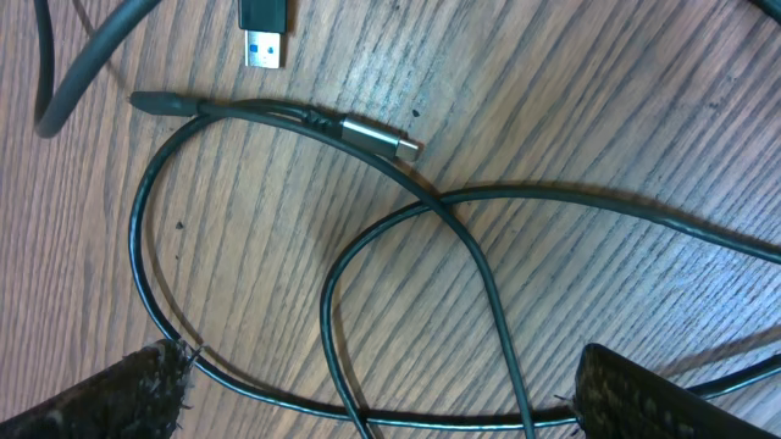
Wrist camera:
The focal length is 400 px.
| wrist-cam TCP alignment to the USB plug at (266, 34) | 0.04 m left, then 0.07 m up |
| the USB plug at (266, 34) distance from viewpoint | 0.14 m |
